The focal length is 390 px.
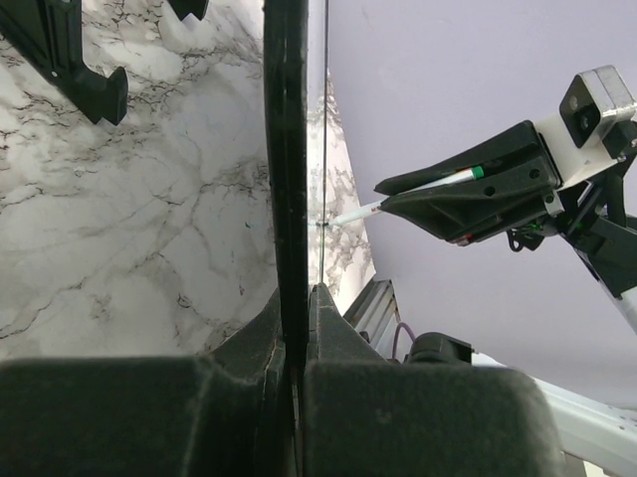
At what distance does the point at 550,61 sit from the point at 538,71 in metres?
0.020

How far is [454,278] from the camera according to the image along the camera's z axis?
733mm

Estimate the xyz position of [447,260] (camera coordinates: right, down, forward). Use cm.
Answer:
(23.6, 3.3, 72.9)

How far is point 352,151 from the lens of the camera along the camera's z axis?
735 millimetres

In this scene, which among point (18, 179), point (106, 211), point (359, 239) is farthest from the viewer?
point (359, 239)

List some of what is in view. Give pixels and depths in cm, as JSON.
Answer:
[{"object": "marker", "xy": [453, 180], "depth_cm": 30.0}]

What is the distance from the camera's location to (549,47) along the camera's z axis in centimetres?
59.3

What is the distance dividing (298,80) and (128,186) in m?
0.207

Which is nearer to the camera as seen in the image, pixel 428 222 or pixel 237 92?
pixel 428 222

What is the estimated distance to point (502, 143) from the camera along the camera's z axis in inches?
11.72

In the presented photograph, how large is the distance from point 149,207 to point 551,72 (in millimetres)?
634

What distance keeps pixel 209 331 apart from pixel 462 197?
0.212 metres

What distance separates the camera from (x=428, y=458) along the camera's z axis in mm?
29

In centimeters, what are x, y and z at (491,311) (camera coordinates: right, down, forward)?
(31.8, 12.8, 72.6)

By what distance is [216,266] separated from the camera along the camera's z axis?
0.301m

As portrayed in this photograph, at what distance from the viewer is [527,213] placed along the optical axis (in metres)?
0.302

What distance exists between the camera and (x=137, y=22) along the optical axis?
26.5 centimetres
